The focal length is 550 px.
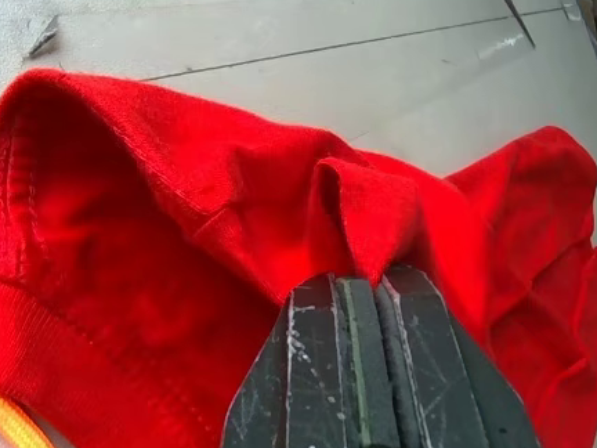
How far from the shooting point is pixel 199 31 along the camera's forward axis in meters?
0.180

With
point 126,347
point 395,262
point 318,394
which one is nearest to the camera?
point 318,394

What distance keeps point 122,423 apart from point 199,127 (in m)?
0.062

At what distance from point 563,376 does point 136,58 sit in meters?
0.239

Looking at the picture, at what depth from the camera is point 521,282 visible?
0.830 ft

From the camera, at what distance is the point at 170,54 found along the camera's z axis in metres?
0.168

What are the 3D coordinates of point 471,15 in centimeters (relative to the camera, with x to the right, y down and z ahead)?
(11.4, -13.6, 36.1)

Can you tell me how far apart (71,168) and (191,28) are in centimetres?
8.4

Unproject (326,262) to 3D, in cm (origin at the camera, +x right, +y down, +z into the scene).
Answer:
(0.5, 0.7, 10.2)

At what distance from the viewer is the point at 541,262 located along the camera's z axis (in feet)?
0.927

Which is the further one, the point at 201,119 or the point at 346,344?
the point at 201,119

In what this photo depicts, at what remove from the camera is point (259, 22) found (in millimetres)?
203

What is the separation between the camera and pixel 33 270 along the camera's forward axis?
4.13 inches

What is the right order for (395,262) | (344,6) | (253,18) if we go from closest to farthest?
(395,262)
(253,18)
(344,6)

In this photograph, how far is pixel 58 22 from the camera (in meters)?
0.144

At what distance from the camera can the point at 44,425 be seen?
104mm

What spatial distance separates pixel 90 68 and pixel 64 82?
1.86 inches

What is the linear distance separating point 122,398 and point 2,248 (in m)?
0.038

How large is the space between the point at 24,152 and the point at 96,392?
0.164 ft

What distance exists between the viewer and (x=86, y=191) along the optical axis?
112 mm

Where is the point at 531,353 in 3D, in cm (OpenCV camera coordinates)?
(11.0, 6.1, 25.0)

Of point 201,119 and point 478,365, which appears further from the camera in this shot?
point 201,119
